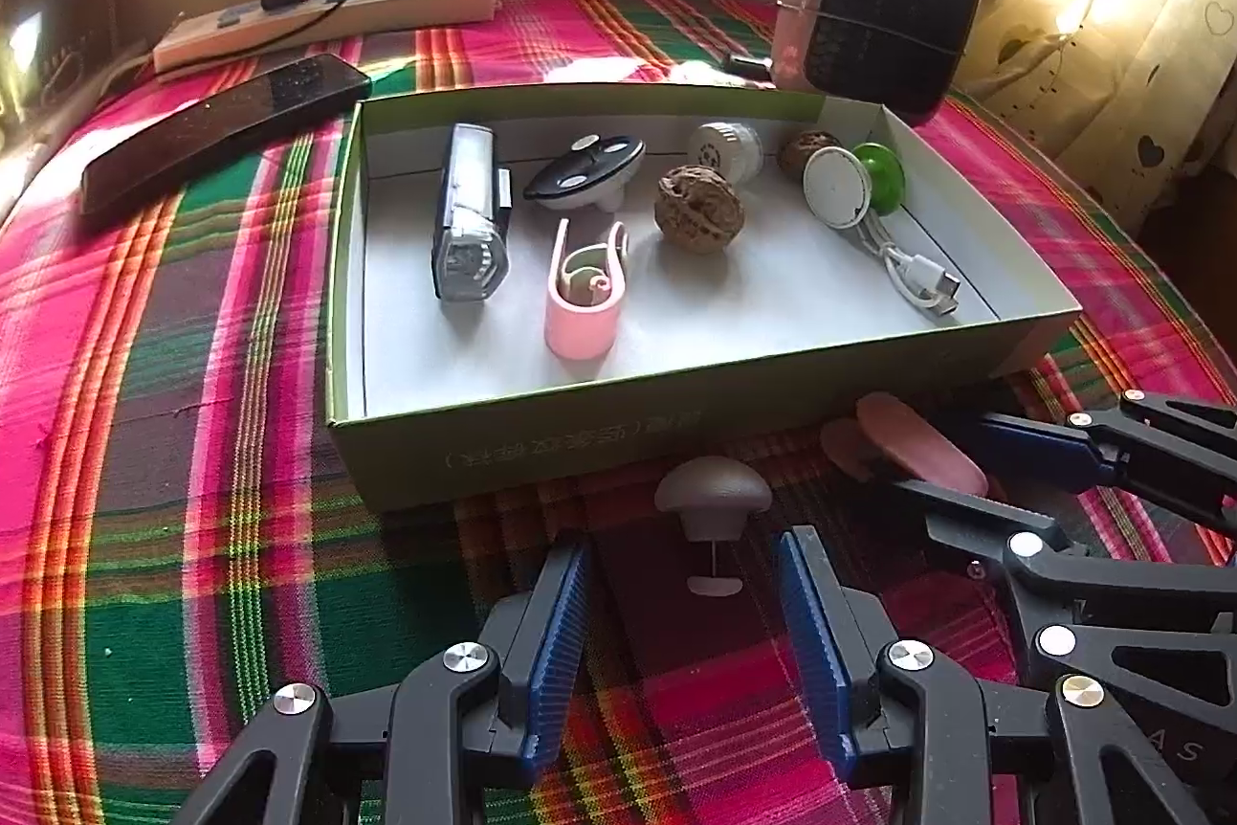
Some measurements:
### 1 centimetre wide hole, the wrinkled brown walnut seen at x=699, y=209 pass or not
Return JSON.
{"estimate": false}

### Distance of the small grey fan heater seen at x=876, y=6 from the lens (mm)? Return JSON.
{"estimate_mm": 263}

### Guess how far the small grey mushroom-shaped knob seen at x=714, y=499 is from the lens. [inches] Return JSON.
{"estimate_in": 4.8}

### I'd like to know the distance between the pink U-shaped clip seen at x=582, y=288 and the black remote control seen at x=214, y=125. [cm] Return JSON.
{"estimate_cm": 21.6}

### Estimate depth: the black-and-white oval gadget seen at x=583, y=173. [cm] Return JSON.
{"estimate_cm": 19.0}

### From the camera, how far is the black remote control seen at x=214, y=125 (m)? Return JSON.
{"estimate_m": 0.190}

